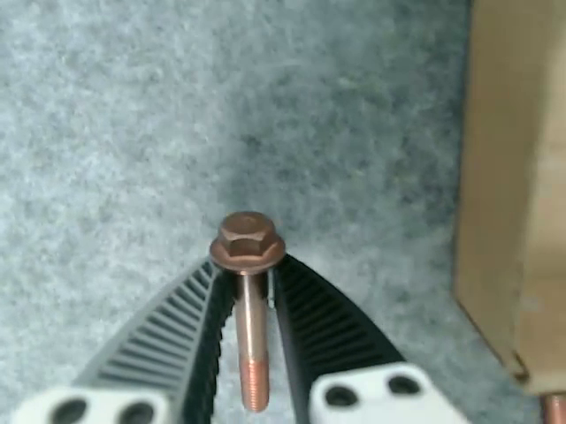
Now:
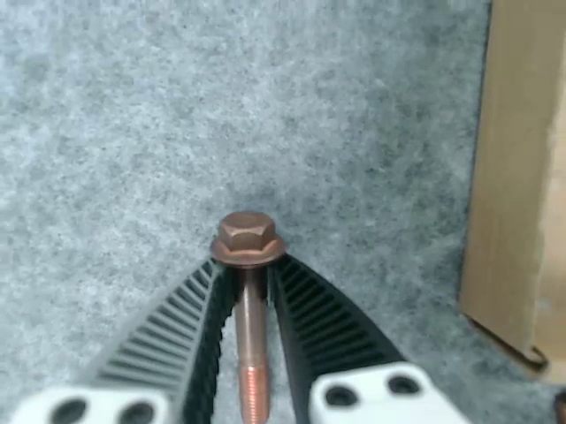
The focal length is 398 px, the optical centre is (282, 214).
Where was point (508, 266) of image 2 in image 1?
[493, 279]
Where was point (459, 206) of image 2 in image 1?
[448, 195]
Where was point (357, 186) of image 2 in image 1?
[338, 192]
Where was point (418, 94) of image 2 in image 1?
[393, 81]
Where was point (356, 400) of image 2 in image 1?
on the gripper
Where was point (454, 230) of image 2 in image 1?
[444, 218]
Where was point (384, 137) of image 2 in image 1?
[360, 137]
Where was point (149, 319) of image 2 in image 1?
on the gripper
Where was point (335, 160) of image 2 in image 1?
[311, 169]
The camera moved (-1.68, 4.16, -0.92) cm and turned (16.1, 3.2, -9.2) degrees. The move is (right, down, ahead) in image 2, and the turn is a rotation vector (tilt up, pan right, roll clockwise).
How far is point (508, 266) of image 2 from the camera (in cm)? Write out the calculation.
In image 1: (493, 279)
Lens distortion: small
With the camera's turn undone = (493, 279) rotated by (-16.1, -3.2, 9.2) degrees = (462, 434)
Shift in y = 434 - 266 = 168 px
Pixels from centre = 434 - 214 = 220 px
Depth = (focal length * move down - pixels from centre * move ahead) / shift = (398 * 4.16 - 220 * (-0.92)) / 168 = (1655.68 - (-202.4)) / 168 = 1858.08 / 168 = 11.1 cm
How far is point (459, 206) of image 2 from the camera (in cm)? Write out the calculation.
In image 1: (448, 195)
Lens distortion: small
With the camera's turn undone = (448, 195) rotated by (-16.1, -3.2, 9.2) degrees = (420, 333)
Shift in y = 333 - 206 = 127 px
Pixels from centre = 333 - 214 = 119 px
Depth = (focal length * move down - pixels from centre * move ahead) / shift = (398 * 4.16 - 119 * (-0.92)) / 127 = (1655.68 - (-109.48)) / 127 = 1765.16 / 127 = 13.9 cm
